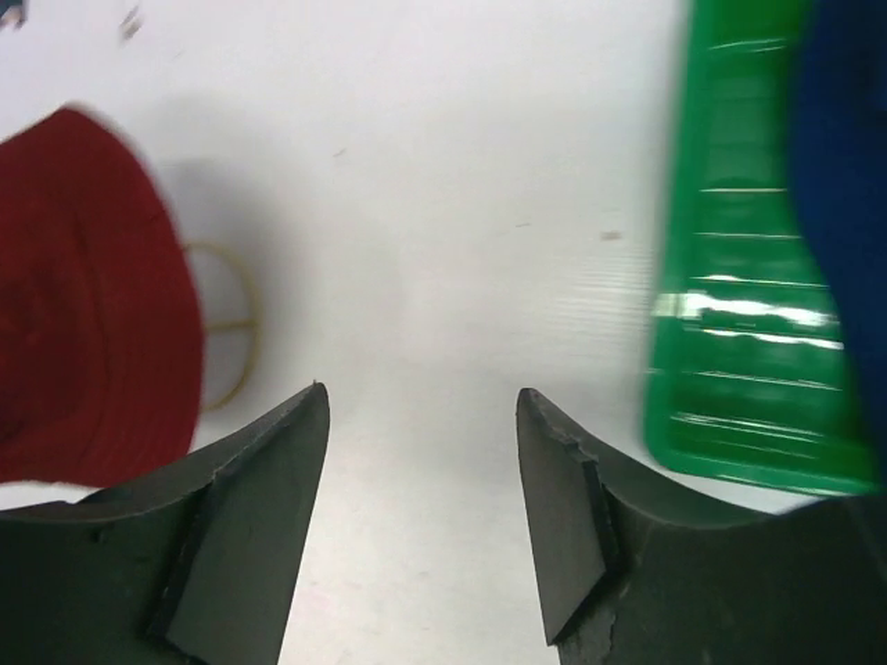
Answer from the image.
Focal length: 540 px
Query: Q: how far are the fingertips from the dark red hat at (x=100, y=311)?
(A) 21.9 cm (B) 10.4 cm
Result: A
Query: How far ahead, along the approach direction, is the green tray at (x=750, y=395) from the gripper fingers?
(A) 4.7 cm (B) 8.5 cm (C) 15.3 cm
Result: B
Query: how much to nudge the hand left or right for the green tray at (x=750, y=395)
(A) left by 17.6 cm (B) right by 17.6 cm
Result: B
